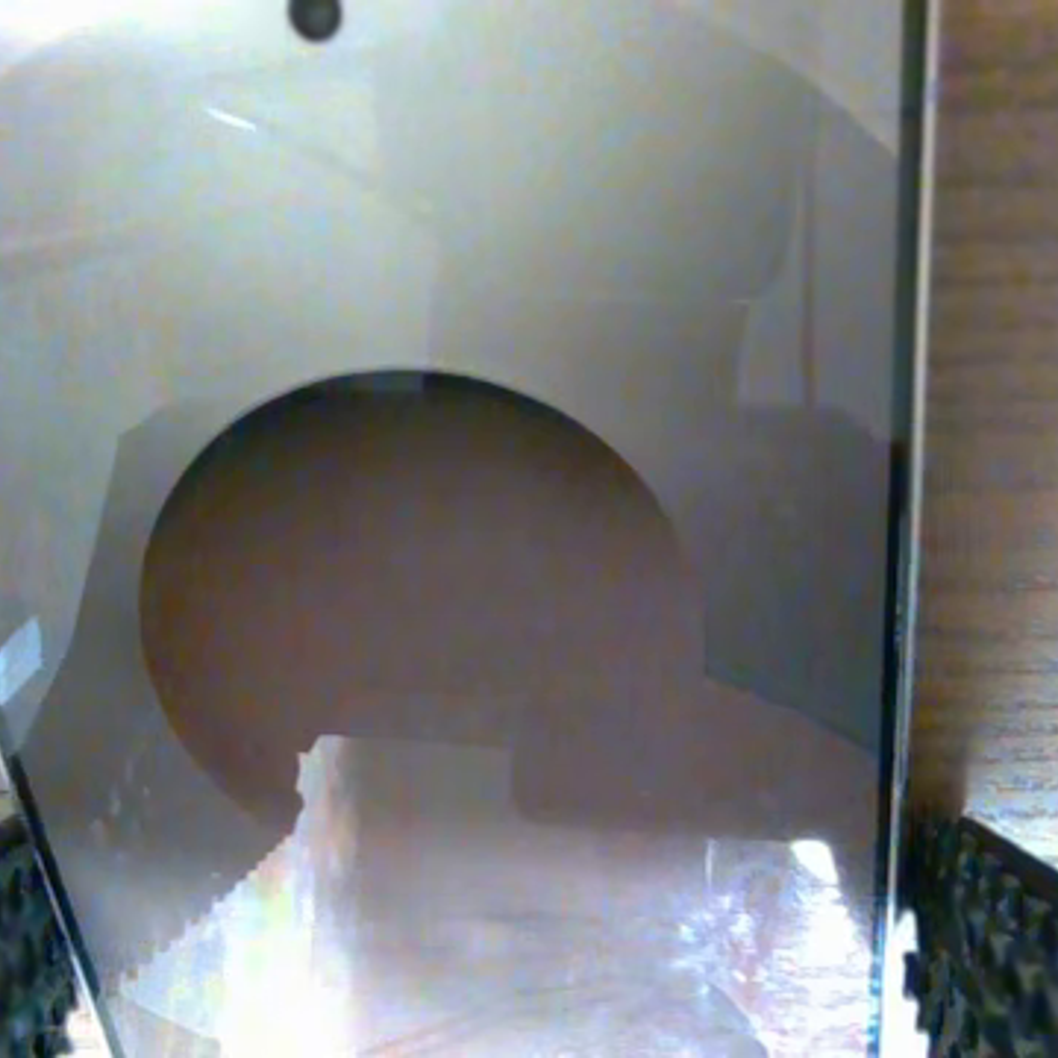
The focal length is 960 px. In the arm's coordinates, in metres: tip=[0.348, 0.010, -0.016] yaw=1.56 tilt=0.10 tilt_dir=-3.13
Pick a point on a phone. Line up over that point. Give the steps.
Phone: at (380, 304)
Spot straight below the gripper: (512, 867)
Gap right in the picture ≈ -0.010 m
Gap up in the picture ≈ 0.056 m
Picture right, in the arm's axes = (cos(yaw), sin(yaw)) = (cos(1.56), sin(1.56)) = (0.011, 1.000)
Picture up, in the arm's axes = (-sin(yaw), cos(yaw)) = (-1.000, 0.011)
Move = gap right × picture right + gap up × picture up = -0.010 × (0.011, 1.000) + 0.056 × (-1.000, 0.011) = (-0.056, -0.009) m
Goal = tip + move = (0.348, 0.010) + (-0.056, -0.009) = (0.292, 0.001) m
Length of the move = √((-0.056)² + (-0.009)²) = 0.057 m
Lined up already (within 0.02 m)? 0.057 ≥ 0.02, so no
